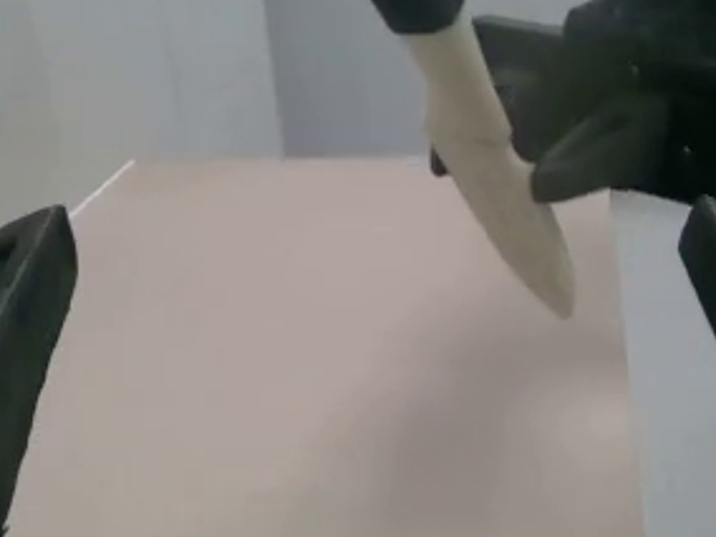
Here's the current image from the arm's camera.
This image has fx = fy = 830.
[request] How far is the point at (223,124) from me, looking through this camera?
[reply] About 145 cm
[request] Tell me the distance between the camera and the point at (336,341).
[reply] About 71 cm
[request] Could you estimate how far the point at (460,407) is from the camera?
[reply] About 62 cm
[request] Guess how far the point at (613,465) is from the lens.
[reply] About 56 cm
